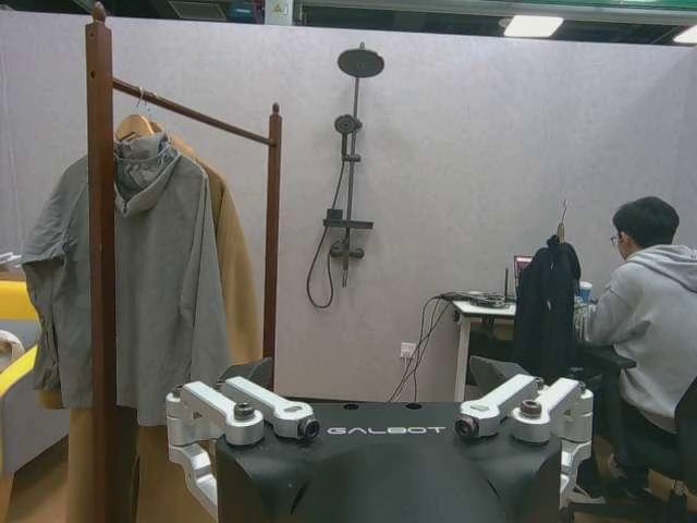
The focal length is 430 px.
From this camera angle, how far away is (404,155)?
95.60 inches

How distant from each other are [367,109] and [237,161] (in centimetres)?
79.6

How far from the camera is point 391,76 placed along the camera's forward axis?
2.386 metres

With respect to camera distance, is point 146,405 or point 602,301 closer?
point 146,405

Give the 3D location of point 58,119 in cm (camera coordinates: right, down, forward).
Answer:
(-169.4, -87.0, 245.4)

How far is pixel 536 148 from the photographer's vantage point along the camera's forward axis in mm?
2406

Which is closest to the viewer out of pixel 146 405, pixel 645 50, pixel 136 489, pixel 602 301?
pixel 146 405

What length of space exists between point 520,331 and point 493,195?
1.025 meters

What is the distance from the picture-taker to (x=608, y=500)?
1844 mm

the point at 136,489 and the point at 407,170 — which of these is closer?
the point at 136,489

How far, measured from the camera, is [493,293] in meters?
2.490

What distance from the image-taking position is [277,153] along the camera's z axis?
1.570m

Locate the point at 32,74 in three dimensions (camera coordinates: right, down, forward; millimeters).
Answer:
(-1829, -1119, 2434)

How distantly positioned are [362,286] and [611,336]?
51.89 inches

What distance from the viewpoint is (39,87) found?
8.004 feet

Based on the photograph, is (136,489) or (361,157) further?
(361,157)

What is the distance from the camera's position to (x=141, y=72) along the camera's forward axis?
7.933ft

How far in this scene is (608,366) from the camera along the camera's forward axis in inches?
57.28

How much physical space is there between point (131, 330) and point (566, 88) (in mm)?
2477

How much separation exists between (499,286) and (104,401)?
2087 mm

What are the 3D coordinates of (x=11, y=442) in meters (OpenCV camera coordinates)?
(-1.219, 0.624, 1.528)

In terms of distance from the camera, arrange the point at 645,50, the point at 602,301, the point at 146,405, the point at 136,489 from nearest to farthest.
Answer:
the point at 146,405
the point at 136,489
the point at 602,301
the point at 645,50

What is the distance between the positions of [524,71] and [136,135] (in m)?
2.152
